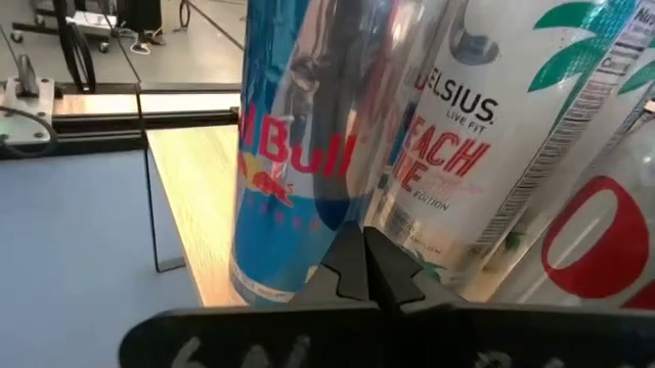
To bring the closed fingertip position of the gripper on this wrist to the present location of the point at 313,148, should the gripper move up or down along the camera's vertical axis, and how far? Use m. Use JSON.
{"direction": "up", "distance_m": 0.029}

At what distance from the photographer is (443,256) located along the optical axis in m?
0.136

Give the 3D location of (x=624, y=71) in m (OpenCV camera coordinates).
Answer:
(0.085, -0.033, 0.095)

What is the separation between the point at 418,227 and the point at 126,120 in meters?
0.492

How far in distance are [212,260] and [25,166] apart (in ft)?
1.279

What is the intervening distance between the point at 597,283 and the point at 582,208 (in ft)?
0.069

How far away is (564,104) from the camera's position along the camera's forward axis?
97mm

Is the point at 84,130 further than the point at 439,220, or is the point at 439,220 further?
the point at 84,130

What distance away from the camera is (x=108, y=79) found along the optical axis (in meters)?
2.350

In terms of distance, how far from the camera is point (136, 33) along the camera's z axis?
10.030ft

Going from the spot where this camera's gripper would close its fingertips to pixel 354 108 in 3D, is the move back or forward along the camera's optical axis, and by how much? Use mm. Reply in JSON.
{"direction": "back", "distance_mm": 19}

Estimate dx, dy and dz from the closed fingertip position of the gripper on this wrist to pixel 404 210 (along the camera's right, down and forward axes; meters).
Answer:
(0.020, -0.008, 0.029)

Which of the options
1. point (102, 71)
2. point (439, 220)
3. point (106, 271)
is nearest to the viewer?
point (439, 220)

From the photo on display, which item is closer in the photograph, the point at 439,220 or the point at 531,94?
the point at 531,94

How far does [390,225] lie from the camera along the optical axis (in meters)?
0.148

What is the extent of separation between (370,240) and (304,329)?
56 mm

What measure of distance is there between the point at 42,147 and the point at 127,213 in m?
0.151

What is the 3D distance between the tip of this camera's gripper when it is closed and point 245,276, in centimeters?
4.5

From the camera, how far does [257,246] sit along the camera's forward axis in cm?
11.2

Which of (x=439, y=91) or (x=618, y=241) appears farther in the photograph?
(x=439, y=91)

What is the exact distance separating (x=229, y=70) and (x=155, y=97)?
8.708 ft

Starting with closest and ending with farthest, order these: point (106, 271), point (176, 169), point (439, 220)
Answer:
point (439, 220) < point (176, 169) < point (106, 271)

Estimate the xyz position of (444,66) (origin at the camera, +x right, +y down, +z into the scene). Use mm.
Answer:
(39, -41, 113)

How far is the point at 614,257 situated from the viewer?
0.255ft

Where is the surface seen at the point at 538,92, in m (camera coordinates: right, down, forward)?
(0.061, -0.027, 0.096)

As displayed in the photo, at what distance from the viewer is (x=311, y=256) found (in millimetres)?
111

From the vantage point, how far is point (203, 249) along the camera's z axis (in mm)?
161
